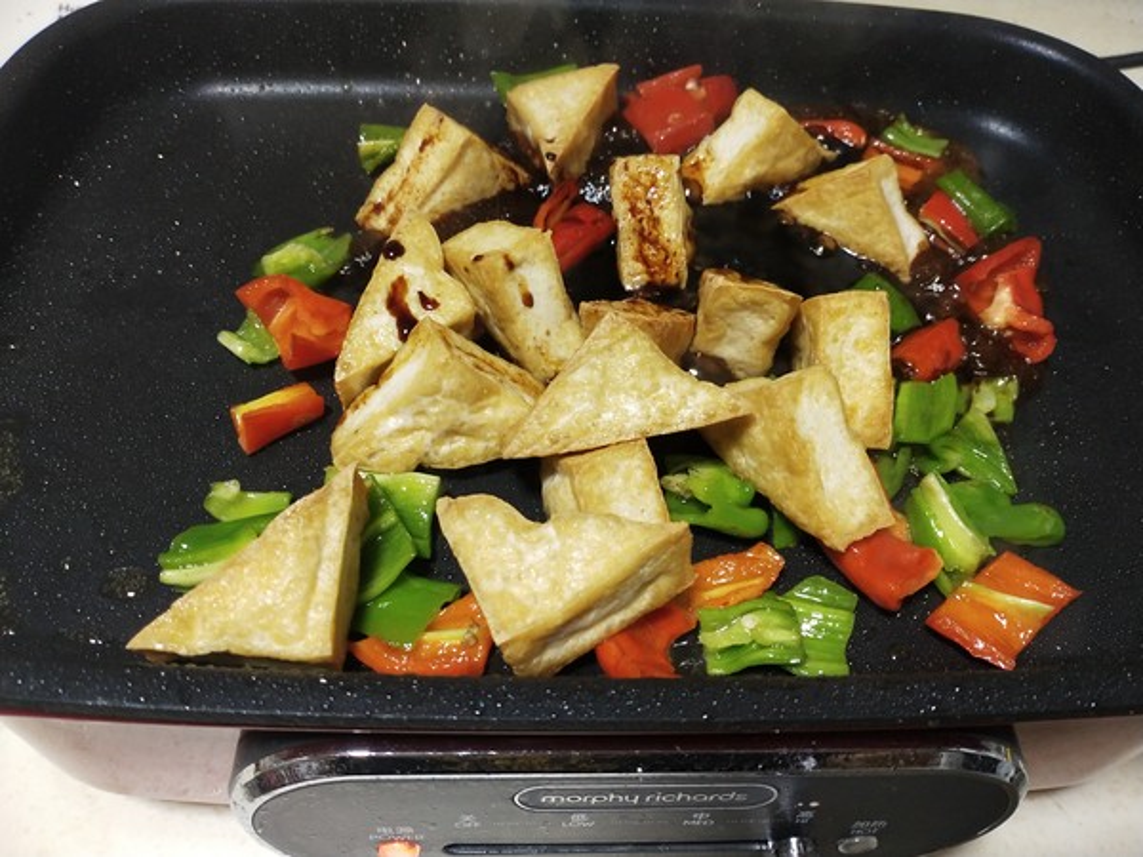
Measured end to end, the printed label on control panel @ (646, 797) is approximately 7.0 centimetres.
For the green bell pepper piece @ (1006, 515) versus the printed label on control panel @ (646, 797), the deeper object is the green bell pepper piece.
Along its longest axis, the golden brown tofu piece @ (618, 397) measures 6.8 centimetres.
